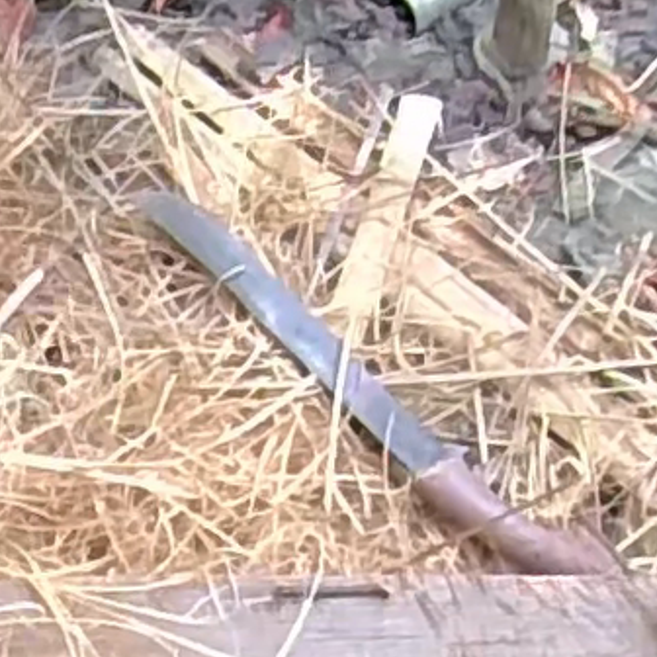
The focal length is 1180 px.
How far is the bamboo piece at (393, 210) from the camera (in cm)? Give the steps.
Opposite edges: (425, 94), (348, 321)
Actual size ≈ 17.3 cm
Size in pixels = sqrt((425 - 348)^2 + (321 - 94)^2) = 240 px
Distance from the camera = focal length * actual size / size in pixels = 1180 * 17.3 / 240 = 85.1 cm
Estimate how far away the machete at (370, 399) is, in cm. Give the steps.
Opposite edges: (139, 201), (581, 573)
Actual size ≈ 37.9 cm
Size in pixels = sqrt((581 - 139)^2 + (573 - 201)^2) = 578 px
Distance from the camera = focal length * actual size / size in pixels = 1180 * 37.9 / 578 = 77.4 cm
